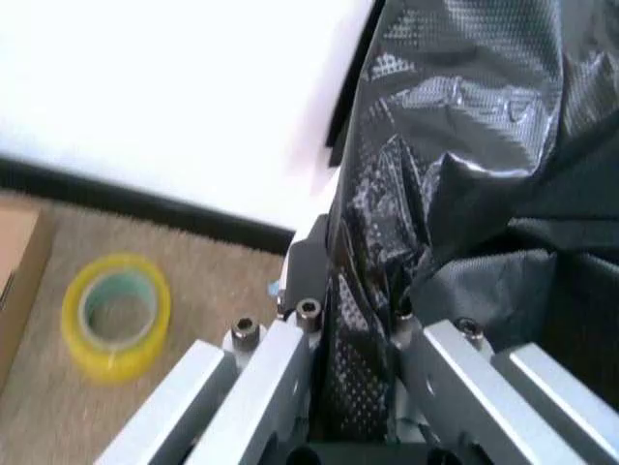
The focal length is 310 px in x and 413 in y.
What's the depth to the spot at pixel x=284, y=364 (centimetres)? Roughly is fine.

8

Distance from the spot at pixel x=34, y=115 to the spot at pixel x=279, y=81 (centimetres)? Roughly is fine.

31

How far into the scene is the spot at pixel x=34, y=115, counting from the camera (centimetres)? Roughly is fine.

39

Could you estimate how far the spot at pixel x=302, y=352 is from the camera (centimetres)? Roughly is fine.

8

Range to the spot at pixel x=107, y=317 (centimetres)? Roughly is fine.

42

the spot at pixel x=279, y=81 vs the spot at pixel x=493, y=427, which is further away

spot at pixel x=279, y=81

So how far away from us is the spot at pixel x=293, y=209 in this picture (centimetres)? Roughly is fine.

54

